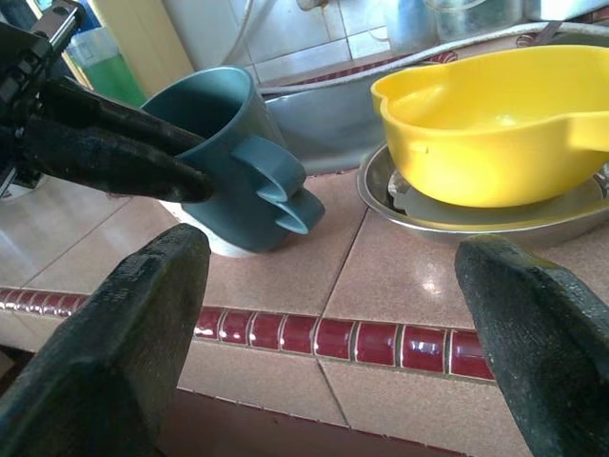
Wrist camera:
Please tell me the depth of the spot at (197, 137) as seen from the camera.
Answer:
roughly 191 millimeters
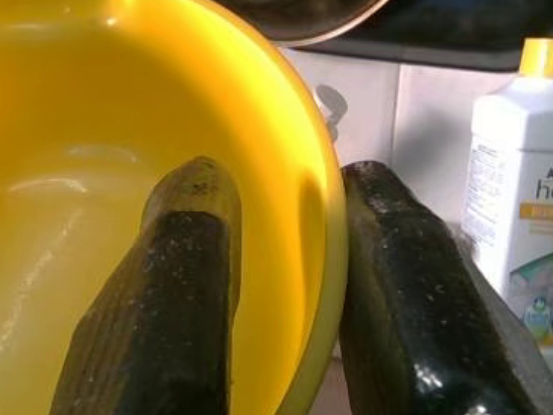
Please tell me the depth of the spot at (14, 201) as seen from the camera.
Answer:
roughly 156 millimeters
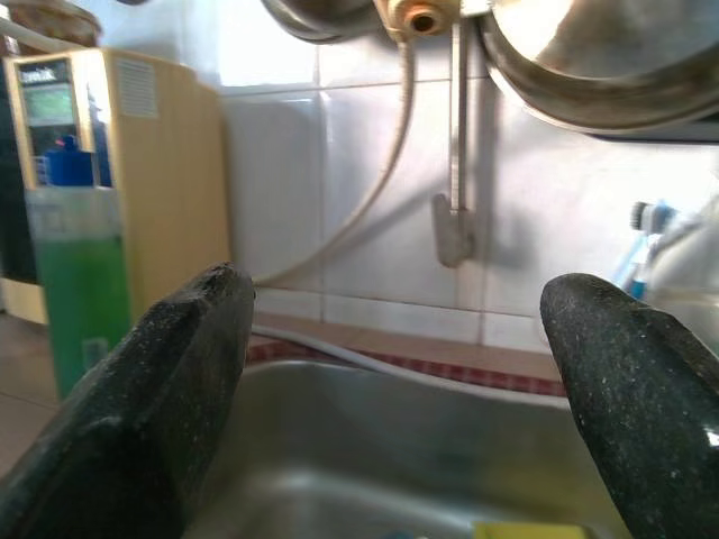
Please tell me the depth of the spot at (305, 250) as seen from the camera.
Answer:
roughly 539 millimeters
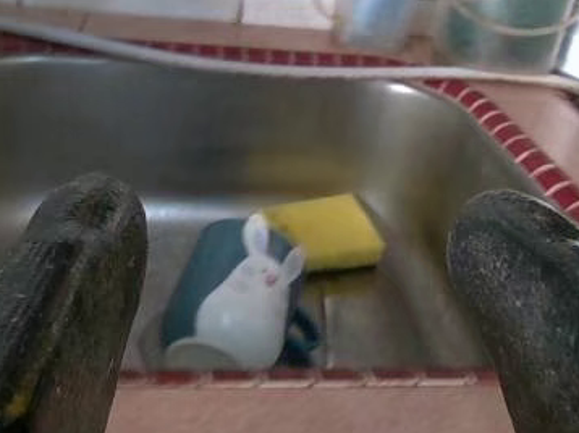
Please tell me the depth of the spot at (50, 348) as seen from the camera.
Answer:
roughly 63 millimeters
